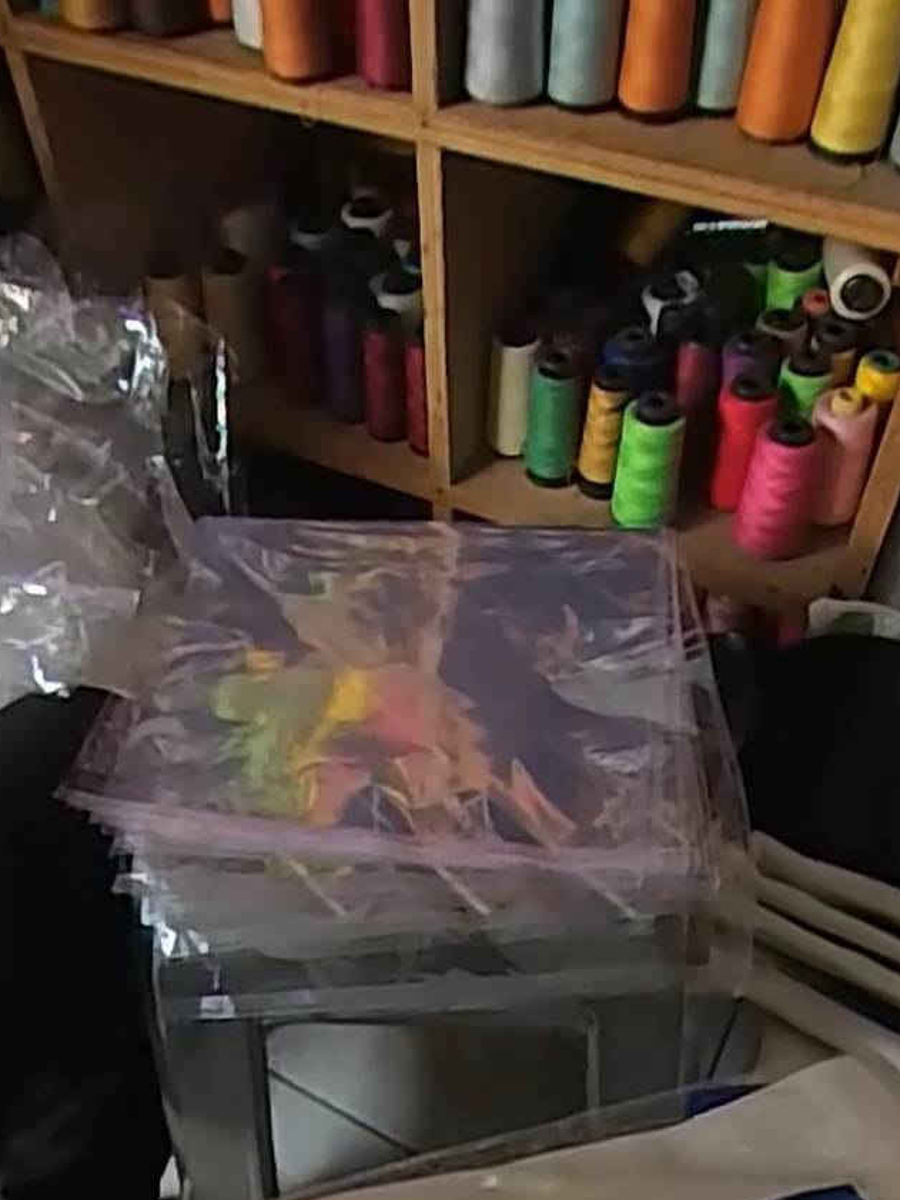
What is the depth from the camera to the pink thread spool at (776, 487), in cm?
84.7
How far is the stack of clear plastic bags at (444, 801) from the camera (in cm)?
58.7
